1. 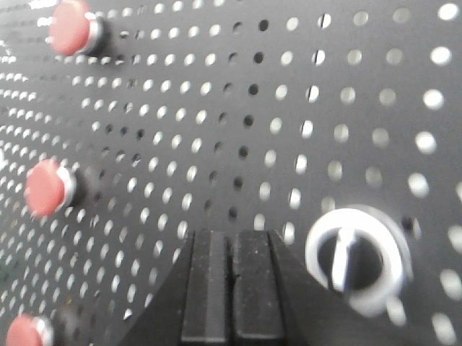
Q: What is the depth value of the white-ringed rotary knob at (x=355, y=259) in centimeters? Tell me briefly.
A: Somewhere near 13.6 centimetres.
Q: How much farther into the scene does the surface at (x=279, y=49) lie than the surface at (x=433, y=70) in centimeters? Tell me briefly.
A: Roughly 3.8 centimetres.
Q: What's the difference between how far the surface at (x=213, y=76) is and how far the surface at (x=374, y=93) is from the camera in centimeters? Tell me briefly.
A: Estimated 4.8 centimetres.
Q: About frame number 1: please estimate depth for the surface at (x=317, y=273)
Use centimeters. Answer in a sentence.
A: That's 14.6 centimetres.
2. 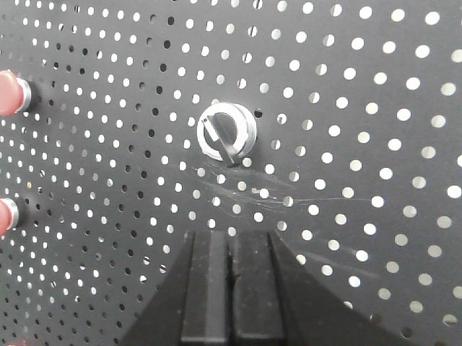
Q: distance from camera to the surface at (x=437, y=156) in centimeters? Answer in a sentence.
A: It's about 19.4 centimetres away.
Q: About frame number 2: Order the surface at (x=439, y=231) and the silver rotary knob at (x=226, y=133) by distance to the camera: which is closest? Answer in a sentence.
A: The surface at (x=439, y=231) sits closer.
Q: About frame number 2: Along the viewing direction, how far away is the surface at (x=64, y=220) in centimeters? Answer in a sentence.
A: It's 32.9 centimetres away.
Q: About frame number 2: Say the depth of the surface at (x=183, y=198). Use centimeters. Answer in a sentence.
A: The depth is 26.9 centimetres.
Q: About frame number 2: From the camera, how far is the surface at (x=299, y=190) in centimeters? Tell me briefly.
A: Looks like 22.9 centimetres.
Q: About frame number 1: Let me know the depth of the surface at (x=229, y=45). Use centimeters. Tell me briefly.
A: 20.0 centimetres from the camera.
